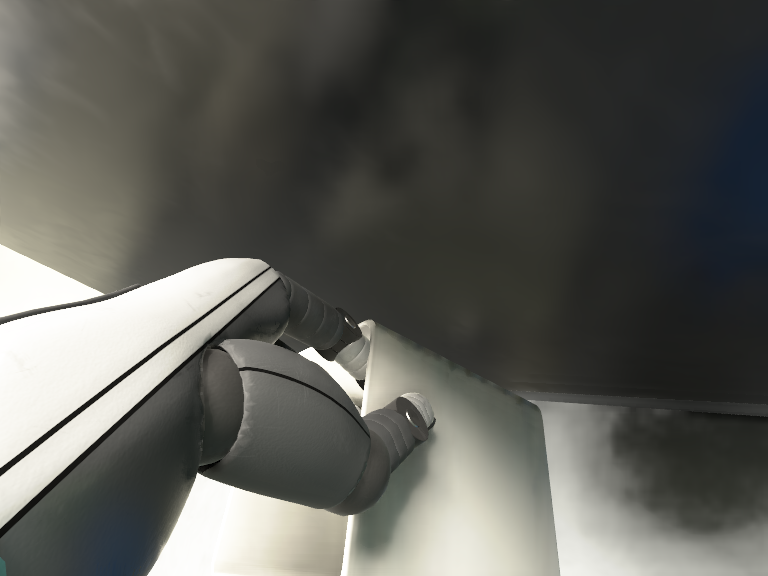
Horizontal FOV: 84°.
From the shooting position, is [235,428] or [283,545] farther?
[283,545]

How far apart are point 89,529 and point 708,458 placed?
15.26 inches

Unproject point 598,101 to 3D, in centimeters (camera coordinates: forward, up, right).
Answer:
(10.6, 4.6, 5.3)

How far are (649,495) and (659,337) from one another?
198 mm

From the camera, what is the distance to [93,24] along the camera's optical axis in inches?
5.00

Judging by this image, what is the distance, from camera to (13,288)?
2.222 metres

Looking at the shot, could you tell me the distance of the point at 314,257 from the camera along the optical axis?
0.220m

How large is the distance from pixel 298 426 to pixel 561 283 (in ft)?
0.441

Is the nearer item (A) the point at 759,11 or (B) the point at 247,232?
(A) the point at 759,11

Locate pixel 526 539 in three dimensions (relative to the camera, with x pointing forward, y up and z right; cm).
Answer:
(19.4, -11.4, 6.4)

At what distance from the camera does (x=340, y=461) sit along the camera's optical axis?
9.5cm

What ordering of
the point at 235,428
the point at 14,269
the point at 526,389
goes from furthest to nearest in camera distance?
the point at 14,269 → the point at 526,389 → the point at 235,428

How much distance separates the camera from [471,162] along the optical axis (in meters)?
0.134

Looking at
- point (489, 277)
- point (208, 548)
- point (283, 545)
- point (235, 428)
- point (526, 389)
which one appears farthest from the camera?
point (208, 548)

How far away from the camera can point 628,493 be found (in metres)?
0.332

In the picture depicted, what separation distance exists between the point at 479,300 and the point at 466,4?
140 mm

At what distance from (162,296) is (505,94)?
0.095 meters

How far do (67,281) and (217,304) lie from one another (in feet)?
9.444

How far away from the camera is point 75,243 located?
301 millimetres

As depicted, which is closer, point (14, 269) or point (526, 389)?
point (526, 389)

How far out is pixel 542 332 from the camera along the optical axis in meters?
0.225

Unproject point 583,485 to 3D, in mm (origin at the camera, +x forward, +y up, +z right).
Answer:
(354, -163, 165)

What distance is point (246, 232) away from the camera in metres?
0.217
